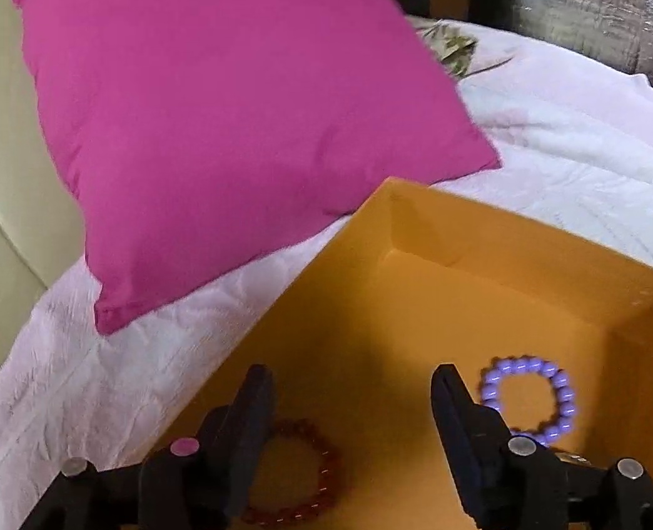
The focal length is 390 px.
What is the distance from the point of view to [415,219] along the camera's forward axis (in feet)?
0.796

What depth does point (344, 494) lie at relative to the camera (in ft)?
0.524

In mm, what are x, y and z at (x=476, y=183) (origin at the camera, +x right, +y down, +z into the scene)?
(141, -78, 337)

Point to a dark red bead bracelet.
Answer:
[306, 472]

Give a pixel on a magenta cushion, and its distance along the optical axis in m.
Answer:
(237, 109), 0.230 m

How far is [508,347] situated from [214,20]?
0.293 meters

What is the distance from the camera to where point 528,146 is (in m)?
0.397

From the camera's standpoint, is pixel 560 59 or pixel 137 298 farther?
pixel 560 59

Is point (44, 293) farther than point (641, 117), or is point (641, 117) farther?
point (641, 117)

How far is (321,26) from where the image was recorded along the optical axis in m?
0.266

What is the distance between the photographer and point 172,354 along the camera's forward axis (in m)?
0.236

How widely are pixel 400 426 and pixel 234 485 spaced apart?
13.2 centimetres

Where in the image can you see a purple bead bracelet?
(528, 397)

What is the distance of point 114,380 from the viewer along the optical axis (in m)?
0.224

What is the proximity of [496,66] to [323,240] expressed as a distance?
34.0 cm

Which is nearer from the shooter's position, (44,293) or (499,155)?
(44,293)

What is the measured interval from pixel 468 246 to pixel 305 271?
0.359 ft

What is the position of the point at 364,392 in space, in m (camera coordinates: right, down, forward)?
(0.020, 0.069, 0.199)

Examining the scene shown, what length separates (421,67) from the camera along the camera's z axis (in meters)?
0.313

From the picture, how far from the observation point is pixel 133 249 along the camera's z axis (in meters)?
0.222
